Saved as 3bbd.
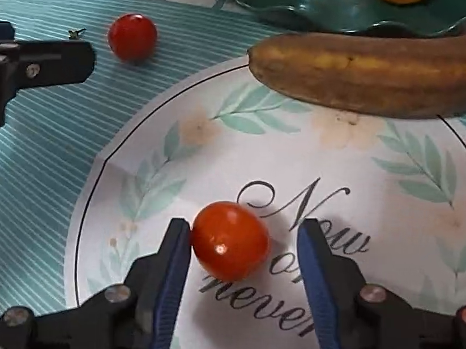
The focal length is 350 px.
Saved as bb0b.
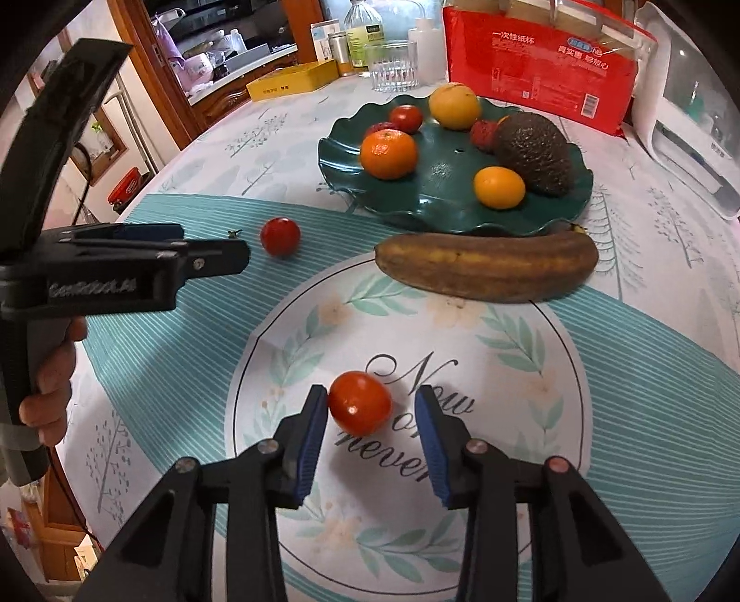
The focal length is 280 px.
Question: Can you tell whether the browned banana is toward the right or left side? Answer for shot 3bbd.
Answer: right

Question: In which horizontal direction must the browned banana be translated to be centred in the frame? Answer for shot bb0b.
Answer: left

